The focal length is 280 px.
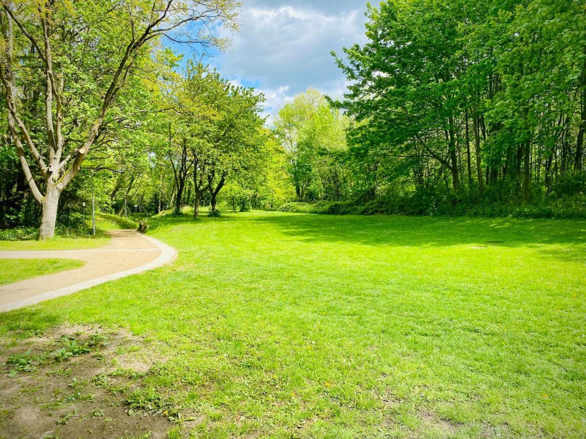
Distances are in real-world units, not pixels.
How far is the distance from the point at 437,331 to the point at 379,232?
11258 mm

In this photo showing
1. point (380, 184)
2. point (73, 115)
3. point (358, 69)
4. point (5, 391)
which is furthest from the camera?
point (380, 184)

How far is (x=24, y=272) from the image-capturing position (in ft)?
27.5

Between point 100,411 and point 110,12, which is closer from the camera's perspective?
point 100,411

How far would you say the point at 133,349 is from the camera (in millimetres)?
4285

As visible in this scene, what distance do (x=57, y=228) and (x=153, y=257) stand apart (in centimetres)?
1095

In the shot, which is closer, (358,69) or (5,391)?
(5,391)

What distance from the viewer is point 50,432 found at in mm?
2717

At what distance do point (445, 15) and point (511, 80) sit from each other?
8291 millimetres

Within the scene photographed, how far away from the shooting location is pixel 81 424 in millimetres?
2840

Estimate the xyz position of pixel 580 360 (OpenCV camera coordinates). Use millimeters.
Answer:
(3876, 1900, 3723)

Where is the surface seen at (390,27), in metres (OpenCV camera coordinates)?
(7.64, -15.03, 21.53)

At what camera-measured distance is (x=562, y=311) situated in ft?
16.6

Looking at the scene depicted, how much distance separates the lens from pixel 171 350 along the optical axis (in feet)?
14.0

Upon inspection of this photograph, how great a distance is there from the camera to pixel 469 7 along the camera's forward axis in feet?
59.1

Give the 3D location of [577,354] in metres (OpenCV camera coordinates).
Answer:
(3.96, 1.88, 3.84)

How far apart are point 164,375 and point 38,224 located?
17.5 m

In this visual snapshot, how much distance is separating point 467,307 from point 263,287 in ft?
15.0

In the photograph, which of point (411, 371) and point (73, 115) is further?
point (73, 115)

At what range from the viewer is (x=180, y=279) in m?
8.10

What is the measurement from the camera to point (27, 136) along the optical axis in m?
13.2

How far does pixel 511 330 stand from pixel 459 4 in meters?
22.4

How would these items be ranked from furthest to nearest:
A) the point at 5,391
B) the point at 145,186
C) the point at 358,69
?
the point at 145,186, the point at 358,69, the point at 5,391
